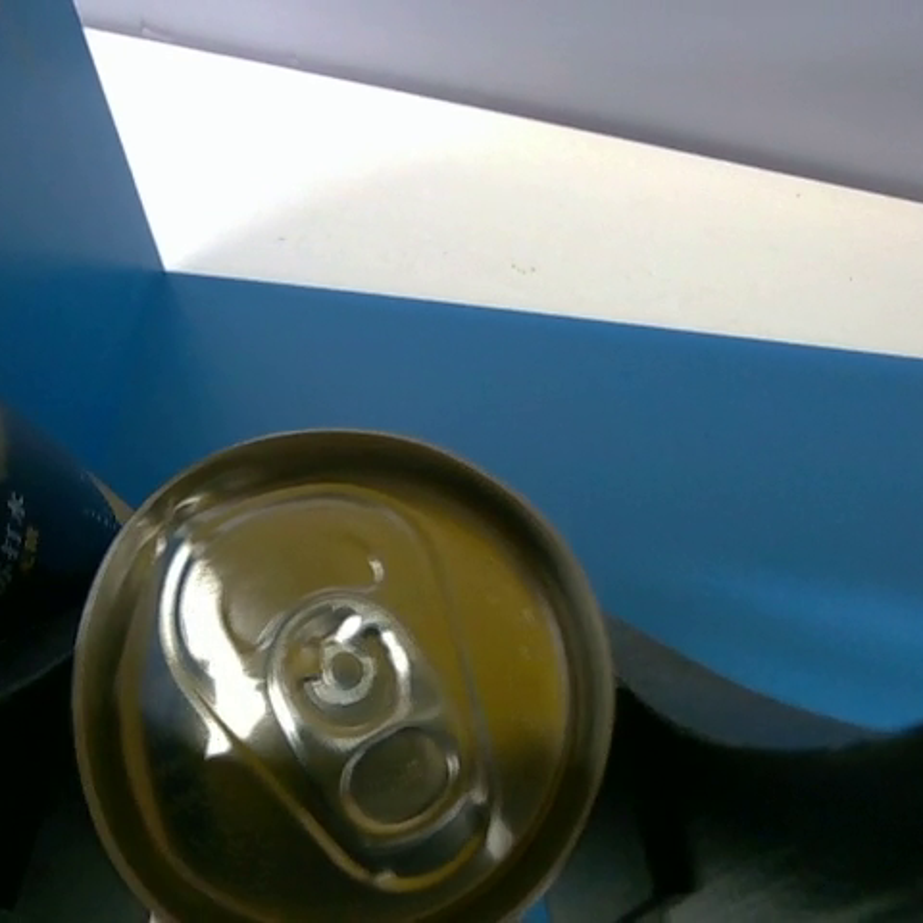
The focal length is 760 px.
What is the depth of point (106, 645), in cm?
7.5
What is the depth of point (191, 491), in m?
0.081
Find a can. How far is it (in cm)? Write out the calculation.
Pixel: (343, 681)
Edges: (74, 676), (612, 676)
Size in the image = 612 − 74 = 538 px
Physical size ≈ 5.4 cm
Distance = focal length × physical size / size in the image = 760 × 5.4 / 538 = 7.6 cm
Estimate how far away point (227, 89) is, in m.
0.350
